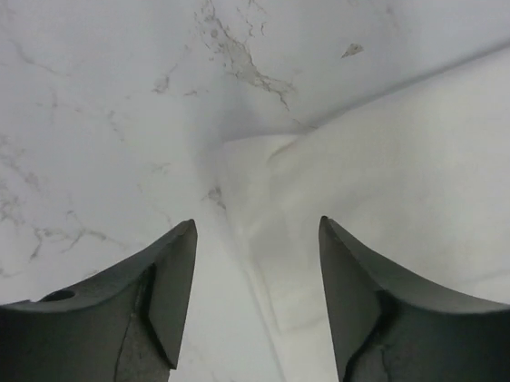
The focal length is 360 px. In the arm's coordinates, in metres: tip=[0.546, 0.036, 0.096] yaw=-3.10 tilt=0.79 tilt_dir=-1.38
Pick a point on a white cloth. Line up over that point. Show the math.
White cloth: pixel (431, 171)
Spot straight below the gripper: (274, 203)
Offset right in the image ≈ 0.089 m
Offset up in the image ≈ 0.020 m
Image right, in the arm's axes = (cos(yaw), sin(yaw)) = (cos(-3.10), sin(-3.10)) = (-0.999, -0.042)
Image up, in the arm's axes = (-sin(yaw), cos(yaw)) = (0.042, -0.999)
Move = offset right · image right + offset up · image up = 0.089 · (-0.999, -0.042) + 0.020 · (0.042, -0.999) = (-0.088, -0.024) m
Target = tip + move = (0.546, 0.036) + (-0.088, -0.024) = (0.458, 0.012) m
Length of the move = √((-0.088)² + (-0.024)²) = 0.091 m
Lined up before the move (within 0.02 m)? 0.091 ≥ 0.02, so no
